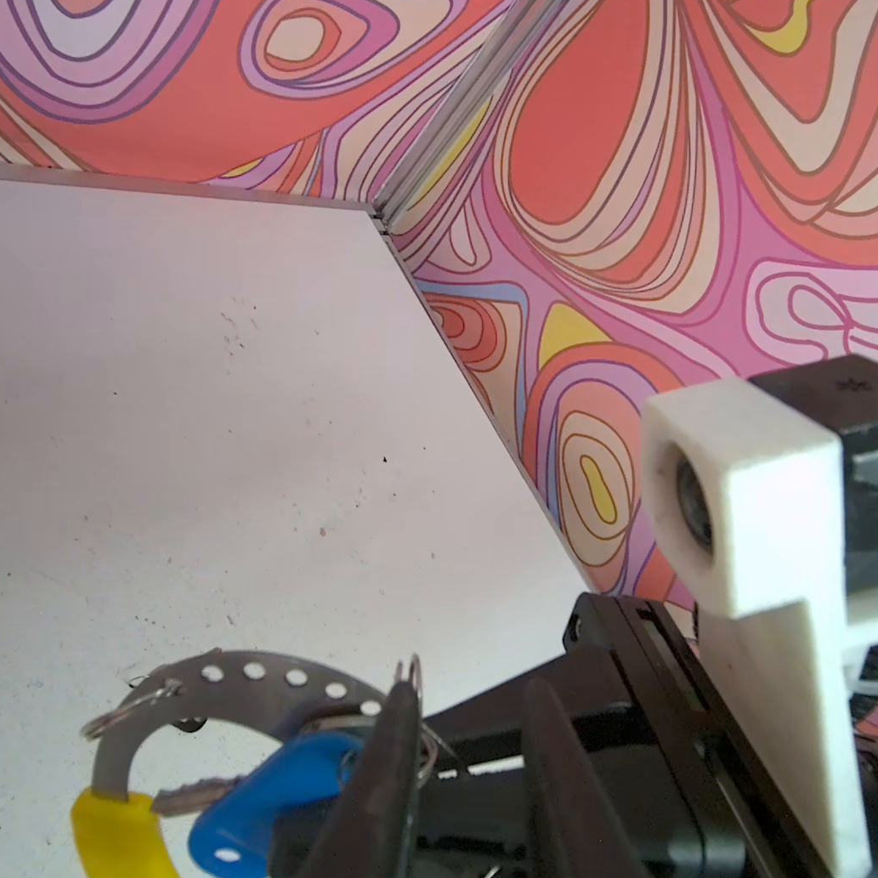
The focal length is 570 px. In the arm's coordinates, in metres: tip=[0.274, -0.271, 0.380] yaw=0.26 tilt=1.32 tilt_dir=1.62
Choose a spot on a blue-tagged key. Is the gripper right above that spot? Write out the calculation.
Blue-tagged key: pixel (269, 786)
Spot straight below the gripper: (333, 780)
Gap right in the image ≈ -0.012 m
Gap up in the image ≈ -0.002 m
Image right, in the arm's axes = (cos(yaw), sin(yaw)) = (cos(0.26), sin(0.26)) = (0.966, 0.257)
Image up, in the arm's axes = (-sin(yaw), cos(yaw)) = (-0.257, 0.966)
Move = gap right × image right + gap up × image up = -0.012 × (0.966, 0.257) + (-0.002) × (-0.257, 0.966) = (-0.011, -0.005) m
Target = tip + move = (0.274, -0.271) + (-0.011, -0.005) = (0.263, -0.276) m
Length of the move = √((-0.011)² + (-0.005)²) = 0.012 m
Lined up (within 0.02 m)? 0.012 < 0.02, so yes
